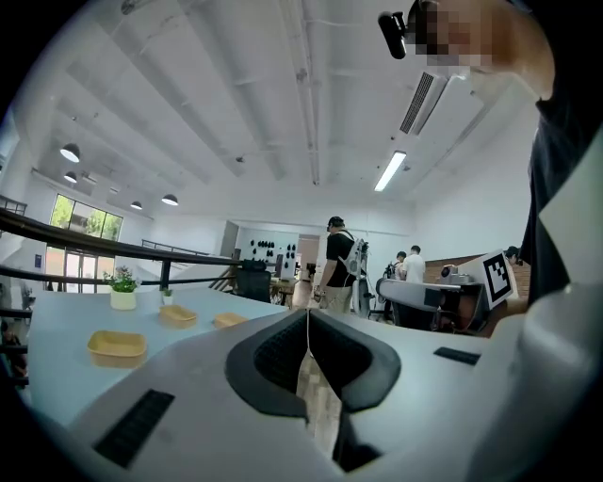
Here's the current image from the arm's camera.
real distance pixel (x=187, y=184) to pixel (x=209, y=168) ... 1.48m
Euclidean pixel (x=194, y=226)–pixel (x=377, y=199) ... 6.15m
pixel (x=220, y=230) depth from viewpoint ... 4.38m
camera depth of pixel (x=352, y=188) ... 3.86m
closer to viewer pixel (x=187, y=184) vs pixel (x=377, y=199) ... Pixel (x=377, y=199)
